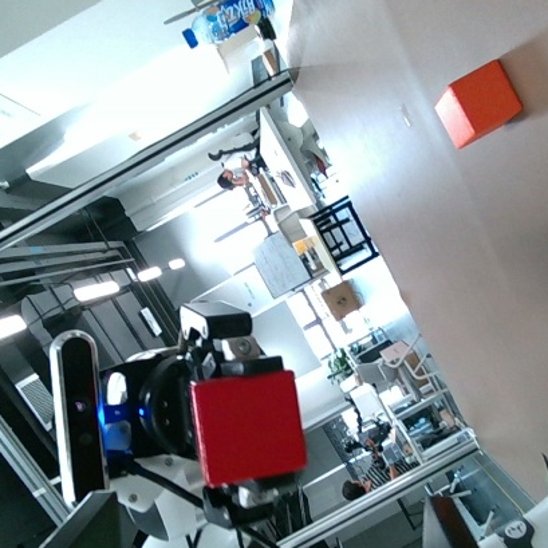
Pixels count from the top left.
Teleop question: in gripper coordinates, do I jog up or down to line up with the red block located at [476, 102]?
up
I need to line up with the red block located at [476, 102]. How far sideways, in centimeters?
15.5 centimeters to the right
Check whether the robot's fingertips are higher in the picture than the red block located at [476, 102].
no
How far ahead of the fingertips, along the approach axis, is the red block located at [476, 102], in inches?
11.9 inches
